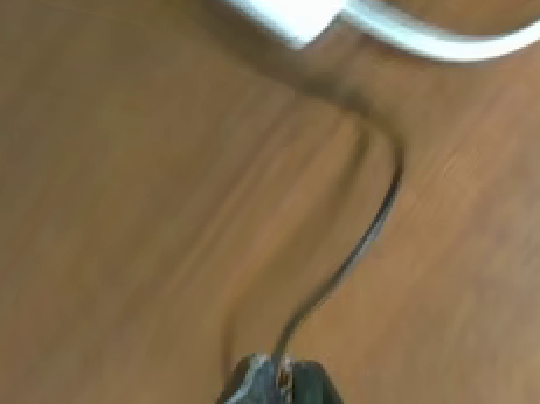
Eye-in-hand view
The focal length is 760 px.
- Can you tell how far the spot at <111, 300> is from the camera?
- about 42.5 centimeters
- is the spot at <499, 218> closer than 26 centimeters to the camera
True or false?
- false
- Taking depth into account, what's the distance between the spot at <230, 248> and the spot at <499, 218>?
- about 14.1 centimeters
- Measure the spot at <337, 339> to the spot at <262, 80>, straight line.
- about 14.5 centimeters
- From where this photo was taken, how far away is the spot at <342, 117>?
- about 40.9 centimeters
